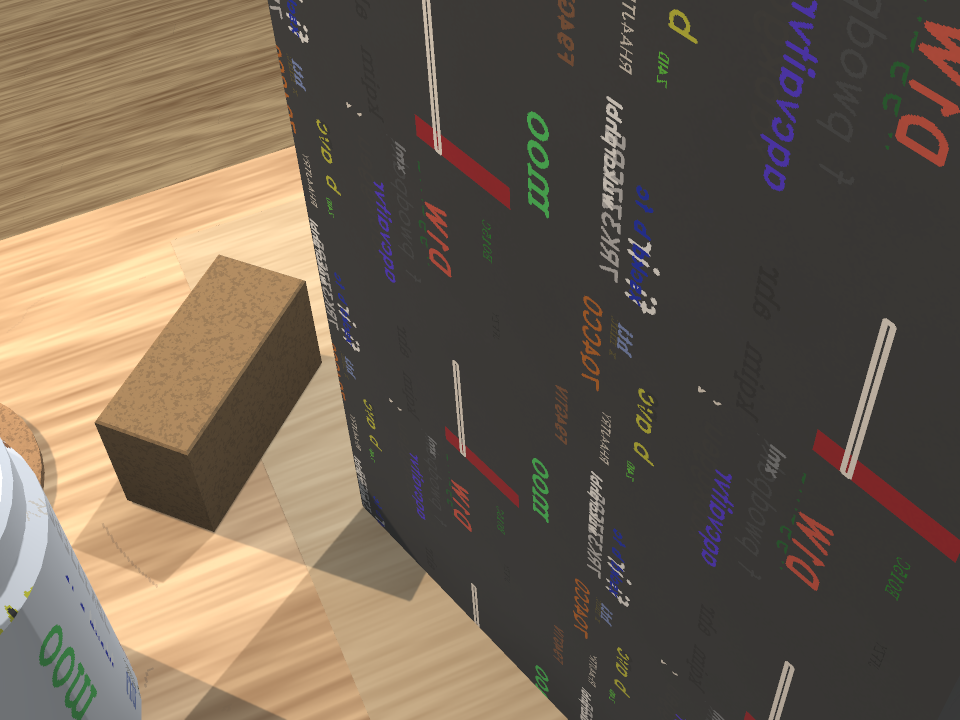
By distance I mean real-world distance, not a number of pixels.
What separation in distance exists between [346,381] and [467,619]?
0.091 meters

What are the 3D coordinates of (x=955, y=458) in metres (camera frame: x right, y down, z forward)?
(0.072, 0.015, 0.209)

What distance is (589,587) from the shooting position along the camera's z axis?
1.159ft

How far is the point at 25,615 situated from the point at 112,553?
13.5 cm

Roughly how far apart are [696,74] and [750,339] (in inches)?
1.94

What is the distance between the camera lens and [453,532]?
41.5 centimetres

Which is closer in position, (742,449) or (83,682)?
(742,449)

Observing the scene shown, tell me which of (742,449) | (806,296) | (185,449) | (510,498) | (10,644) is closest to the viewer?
(806,296)

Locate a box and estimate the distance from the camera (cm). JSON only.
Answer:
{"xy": [212, 392], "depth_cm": 45.2}

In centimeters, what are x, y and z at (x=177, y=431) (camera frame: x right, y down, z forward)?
(-9.6, 2.3, 44.3)

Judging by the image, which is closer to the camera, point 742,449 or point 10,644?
point 742,449

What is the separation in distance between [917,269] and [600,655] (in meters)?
0.204

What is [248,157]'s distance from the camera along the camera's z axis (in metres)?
1.991

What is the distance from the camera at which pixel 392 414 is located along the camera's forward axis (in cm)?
40.1

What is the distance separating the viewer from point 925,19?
0.168 m

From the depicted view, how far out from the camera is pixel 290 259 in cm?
55.3

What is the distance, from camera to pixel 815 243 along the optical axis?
0.208m

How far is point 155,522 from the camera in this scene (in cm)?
47.7
